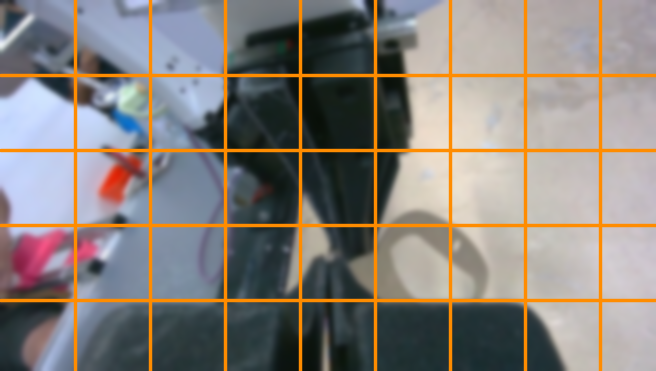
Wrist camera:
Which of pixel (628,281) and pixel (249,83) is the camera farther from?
pixel (628,281)

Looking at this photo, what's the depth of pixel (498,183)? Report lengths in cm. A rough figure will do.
32 cm

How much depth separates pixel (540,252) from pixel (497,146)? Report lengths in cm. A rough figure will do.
7 cm

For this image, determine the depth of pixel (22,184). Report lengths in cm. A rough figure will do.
229 cm

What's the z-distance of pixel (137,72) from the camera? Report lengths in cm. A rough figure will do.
36 cm

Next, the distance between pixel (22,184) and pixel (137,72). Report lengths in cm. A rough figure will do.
274 cm

